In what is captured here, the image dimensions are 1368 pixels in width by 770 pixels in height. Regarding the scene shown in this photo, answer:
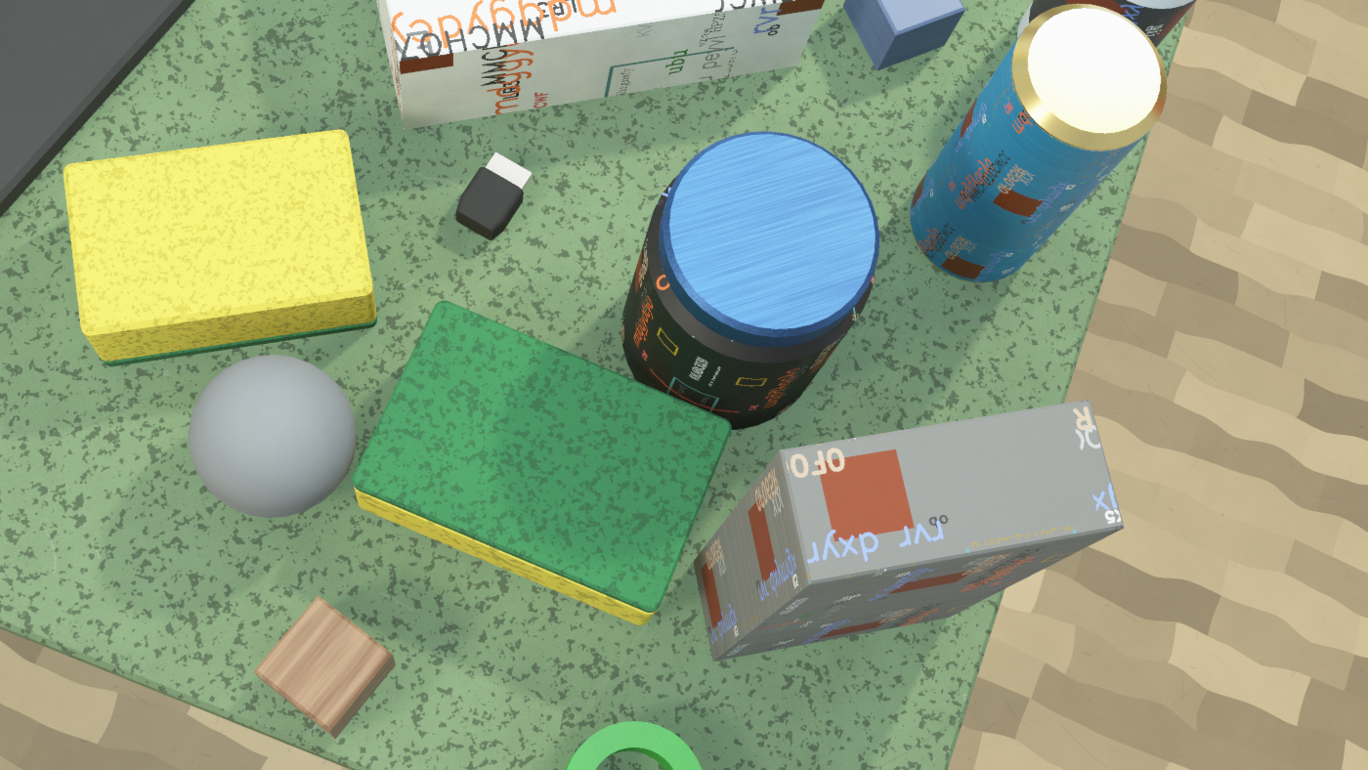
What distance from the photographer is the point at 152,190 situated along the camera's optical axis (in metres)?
0.576

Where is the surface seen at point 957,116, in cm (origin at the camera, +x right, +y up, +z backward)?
(11.3, 11.1, -67.2)

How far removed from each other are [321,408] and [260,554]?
6.9cm

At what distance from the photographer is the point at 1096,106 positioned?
1.733ft

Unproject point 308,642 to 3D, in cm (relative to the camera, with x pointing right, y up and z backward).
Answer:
(-12.6, -8.6, -54.6)

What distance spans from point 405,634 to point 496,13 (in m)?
0.227

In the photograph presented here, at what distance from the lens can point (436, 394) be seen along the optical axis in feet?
1.872

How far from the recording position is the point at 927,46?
0.671 metres

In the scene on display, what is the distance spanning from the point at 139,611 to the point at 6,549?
5.1 cm

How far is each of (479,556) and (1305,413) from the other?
1.105m

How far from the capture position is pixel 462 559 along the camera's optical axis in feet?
1.946

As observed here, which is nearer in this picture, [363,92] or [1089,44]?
[1089,44]

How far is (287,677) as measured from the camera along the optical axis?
542 millimetres

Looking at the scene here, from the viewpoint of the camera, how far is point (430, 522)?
1.855 ft

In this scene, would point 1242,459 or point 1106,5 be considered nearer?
point 1106,5

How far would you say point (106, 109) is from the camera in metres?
0.624

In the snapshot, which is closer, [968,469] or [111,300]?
[968,469]
